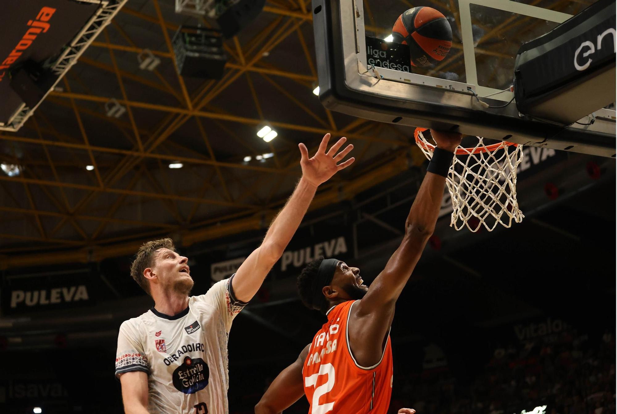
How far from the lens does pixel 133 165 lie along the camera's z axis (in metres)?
16.0

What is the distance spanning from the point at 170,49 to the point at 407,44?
8.73 m

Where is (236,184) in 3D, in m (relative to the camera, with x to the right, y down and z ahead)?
(-1.83, -0.58, 18.06)

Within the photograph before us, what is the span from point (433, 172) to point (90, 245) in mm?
16138

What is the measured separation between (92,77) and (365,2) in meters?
12.1

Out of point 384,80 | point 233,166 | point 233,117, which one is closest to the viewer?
point 384,80

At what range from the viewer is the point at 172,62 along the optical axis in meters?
14.2

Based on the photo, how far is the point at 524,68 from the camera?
3.79 m

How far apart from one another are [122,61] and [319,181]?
1143cm

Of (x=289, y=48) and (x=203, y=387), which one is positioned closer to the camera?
(x=203, y=387)

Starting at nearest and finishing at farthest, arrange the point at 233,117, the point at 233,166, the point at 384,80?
the point at 384,80 < the point at 233,117 < the point at 233,166

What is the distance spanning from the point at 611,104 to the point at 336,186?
1216 cm

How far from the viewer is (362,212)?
50.2 feet

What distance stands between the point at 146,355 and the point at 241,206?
13242mm

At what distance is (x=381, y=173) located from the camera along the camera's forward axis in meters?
15.1

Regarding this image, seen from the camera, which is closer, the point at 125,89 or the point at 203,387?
the point at 203,387

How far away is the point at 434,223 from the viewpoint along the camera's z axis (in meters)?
3.63

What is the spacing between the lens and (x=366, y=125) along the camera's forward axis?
1490cm

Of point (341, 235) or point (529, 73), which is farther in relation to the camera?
point (341, 235)

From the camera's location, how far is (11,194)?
17.9m

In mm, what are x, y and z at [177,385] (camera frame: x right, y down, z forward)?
(-675, 919, 3660)

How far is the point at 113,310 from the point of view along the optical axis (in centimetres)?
1697

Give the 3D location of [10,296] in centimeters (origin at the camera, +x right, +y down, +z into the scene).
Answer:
(-746, 225, 1777)
